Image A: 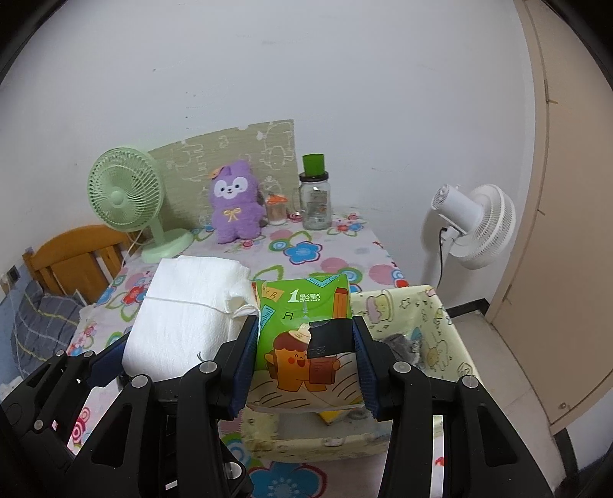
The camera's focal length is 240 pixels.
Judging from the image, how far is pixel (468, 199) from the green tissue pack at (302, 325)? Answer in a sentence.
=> A string stretched from pixel (468, 199) to the green tissue pack at (302, 325) would measure 697mm.
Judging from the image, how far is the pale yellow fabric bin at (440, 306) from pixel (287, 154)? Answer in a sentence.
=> Between the pale yellow fabric bin at (440, 306) and pixel (287, 154), the distance is 565mm.
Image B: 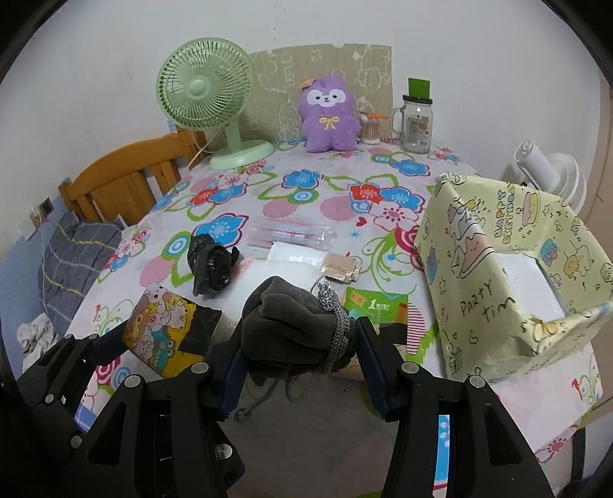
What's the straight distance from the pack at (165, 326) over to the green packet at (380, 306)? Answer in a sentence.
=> From the pack at (165, 326) to the green packet at (380, 306) it is 150mm.
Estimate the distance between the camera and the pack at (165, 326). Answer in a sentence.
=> From where the picture was taken, the pack at (165, 326) is about 119mm away.
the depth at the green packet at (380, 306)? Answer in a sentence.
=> Relative to the camera, the green packet at (380, 306) sits at a depth of 173mm.
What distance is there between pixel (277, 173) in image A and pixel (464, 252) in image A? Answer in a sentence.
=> The estimated distance from pixel (464, 252) in image A to pixel (277, 173) in image A is 601mm.
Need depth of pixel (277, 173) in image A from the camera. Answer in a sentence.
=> From the lens, pixel (277, 173) in image A is about 644mm away.
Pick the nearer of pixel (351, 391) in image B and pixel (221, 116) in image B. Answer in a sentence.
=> Of pixel (351, 391) in image B and pixel (221, 116) in image B, the shallower in depth is pixel (351, 391) in image B.
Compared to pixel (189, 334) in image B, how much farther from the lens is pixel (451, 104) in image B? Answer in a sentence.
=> Taking pixel (189, 334) in image B as the reference, pixel (451, 104) in image B is farther away by 350mm.
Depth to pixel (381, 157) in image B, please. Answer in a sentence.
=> Measured from the camera, pixel (381, 157) in image B is 453mm away.
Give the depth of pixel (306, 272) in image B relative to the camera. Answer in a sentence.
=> The range from the camera to pixel (306, 272) in image B is 198mm.
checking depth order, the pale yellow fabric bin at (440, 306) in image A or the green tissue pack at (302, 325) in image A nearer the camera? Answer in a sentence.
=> Out of the pale yellow fabric bin at (440, 306) in image A and the green tissue pack at (302, 325) in image A, closest to the camera is the green tissue pack.
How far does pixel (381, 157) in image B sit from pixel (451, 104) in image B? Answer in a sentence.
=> The vector from pixel (451, 104) in image B to pixel (381, 157) in image B has a length of 345mm.
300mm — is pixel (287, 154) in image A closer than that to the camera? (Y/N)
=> N
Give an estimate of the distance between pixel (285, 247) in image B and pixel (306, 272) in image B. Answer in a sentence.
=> The Euclidean distance from pixel (285, 247) in image B to pixel (306, 272) in image B measures 54mm.
